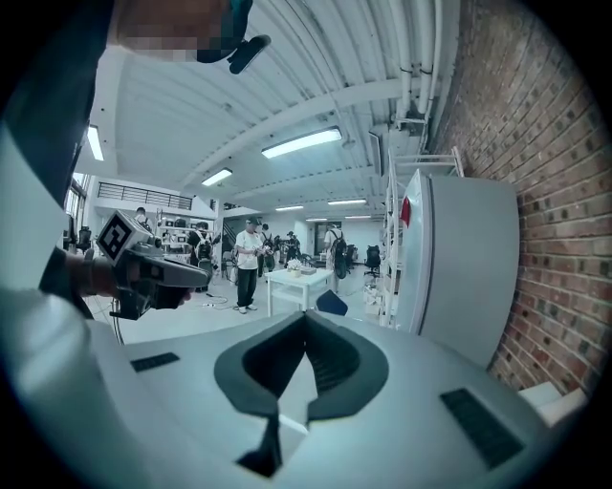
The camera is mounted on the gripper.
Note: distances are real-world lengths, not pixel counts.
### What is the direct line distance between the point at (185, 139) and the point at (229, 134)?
about 0.87 m

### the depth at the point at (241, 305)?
about 2.11 m

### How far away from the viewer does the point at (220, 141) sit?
about 2.00 m

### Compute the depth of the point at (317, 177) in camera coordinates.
about 3.21 m

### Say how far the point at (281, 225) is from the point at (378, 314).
about 3.39 m

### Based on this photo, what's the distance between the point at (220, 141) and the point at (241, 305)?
about 2.81 m

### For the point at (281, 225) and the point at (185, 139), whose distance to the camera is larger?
the point at (281, 225)

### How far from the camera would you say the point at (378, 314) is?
about 2.04 m

